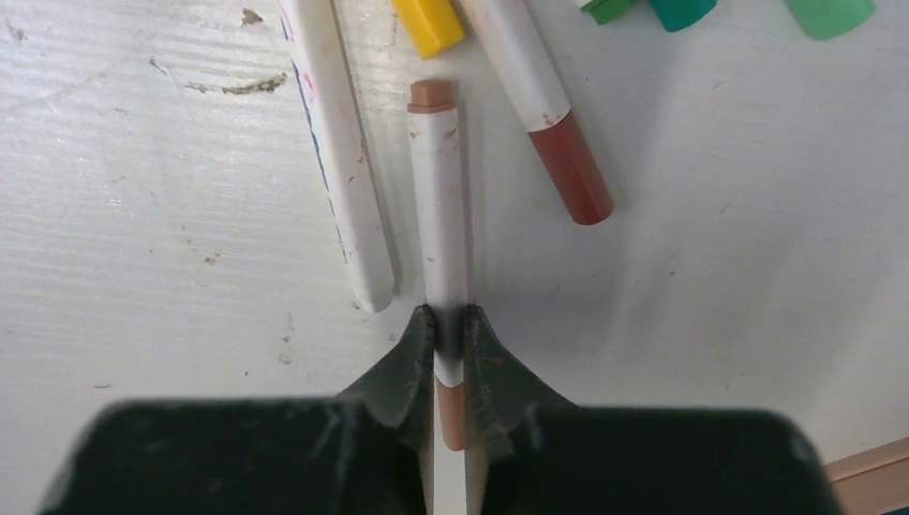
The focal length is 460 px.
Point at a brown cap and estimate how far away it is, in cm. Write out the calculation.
Position in the image: (430, 91)
Opposite edges: (412, 96), (452, 96)
Span in pixels = 452 - 412 = 40 px
Actual span ≈ 1.0 cm
Depth = focal length · actual span / span in pixels = 460 · 1.0 / 40 = 11.5 cm
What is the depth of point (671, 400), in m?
0.167
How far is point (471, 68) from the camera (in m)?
0.119
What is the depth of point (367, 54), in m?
0.118
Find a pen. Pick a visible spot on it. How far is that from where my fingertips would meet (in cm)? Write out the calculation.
Where the fingertips would meet: at (451, 317), depth ≈ 14.9 cm
Pen: at (332, 155), depth ≈ 12.1 cm
Forward = object depth - fingertip depth = 12.1 - 14.9 = -2.8 cm
Right of the fingertips ≈ -3.1 cm
Down from the fingertips ≈ -4.6 cm
Total distance = √(forward² + right² + down²) = √((-2.8)² + (-3.1)² + (-4.6)²) = 6.2 cm
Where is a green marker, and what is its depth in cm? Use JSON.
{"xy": [824, 20], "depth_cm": 10.8}
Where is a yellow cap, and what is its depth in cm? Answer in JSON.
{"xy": [440, 38], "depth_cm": 10.9}
